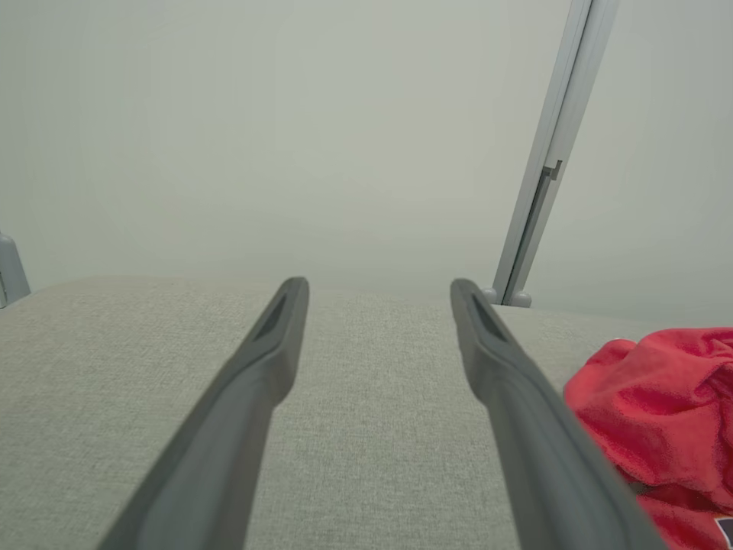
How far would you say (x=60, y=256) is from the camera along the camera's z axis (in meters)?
0.745

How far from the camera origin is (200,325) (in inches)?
13.73

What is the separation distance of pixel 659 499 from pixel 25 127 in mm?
946

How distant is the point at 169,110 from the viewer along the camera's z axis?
1.995 feet

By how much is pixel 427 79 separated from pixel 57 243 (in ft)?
2.464

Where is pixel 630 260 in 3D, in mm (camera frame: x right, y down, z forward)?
(508, -28, 679)

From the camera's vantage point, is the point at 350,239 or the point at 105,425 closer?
the point at 105,425

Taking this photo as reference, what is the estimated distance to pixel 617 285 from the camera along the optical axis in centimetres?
70.7

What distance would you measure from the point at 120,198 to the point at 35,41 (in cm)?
26.6

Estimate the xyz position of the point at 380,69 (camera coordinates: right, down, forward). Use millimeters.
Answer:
(21, -318, 562)

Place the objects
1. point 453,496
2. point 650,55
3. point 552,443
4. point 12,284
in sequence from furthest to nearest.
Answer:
point 12,284
point 650,55
point 453,496
point 552,443

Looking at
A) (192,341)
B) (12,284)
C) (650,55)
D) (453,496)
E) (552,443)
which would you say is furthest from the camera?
(12,284)

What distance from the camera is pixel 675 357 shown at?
212 mm

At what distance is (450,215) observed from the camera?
0.662 meters

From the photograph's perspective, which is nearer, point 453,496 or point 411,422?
point 453,496

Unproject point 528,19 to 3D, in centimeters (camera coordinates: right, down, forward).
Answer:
(24.0, -37.9, 51.7)

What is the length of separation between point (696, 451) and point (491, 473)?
0.114m

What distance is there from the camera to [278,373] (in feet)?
0.265

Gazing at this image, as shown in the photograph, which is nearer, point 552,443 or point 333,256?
point 552,443

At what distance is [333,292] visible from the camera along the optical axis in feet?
1.440

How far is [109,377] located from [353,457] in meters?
0.190

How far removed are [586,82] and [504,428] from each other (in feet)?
2.188

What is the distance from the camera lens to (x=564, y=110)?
57.5cm
